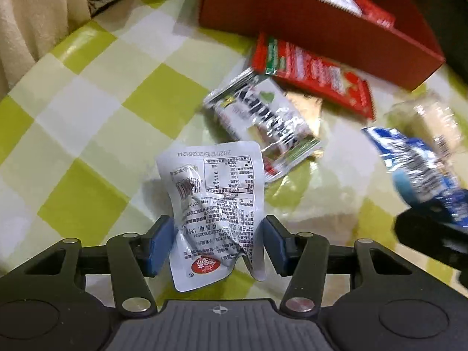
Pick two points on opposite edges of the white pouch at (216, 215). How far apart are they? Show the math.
True size: about 7.6 cm
Endpoints: (207, 146), (224, 276)
Apparent size = sqrt((224 - 207)^2 + (276 - 146)^2) = 131 px
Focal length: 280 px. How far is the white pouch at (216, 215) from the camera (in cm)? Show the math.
Distance = focal length * true size / apparent size = 280 * 7.6 / 131 = 16.2 cm
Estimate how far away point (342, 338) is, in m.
0.05
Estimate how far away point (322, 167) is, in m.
0.23
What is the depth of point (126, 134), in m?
0.21
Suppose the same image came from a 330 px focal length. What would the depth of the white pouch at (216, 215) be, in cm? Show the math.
Distance = focal length * true size / apparent size = 330 * 7.6 / 131 = 19.1 cm
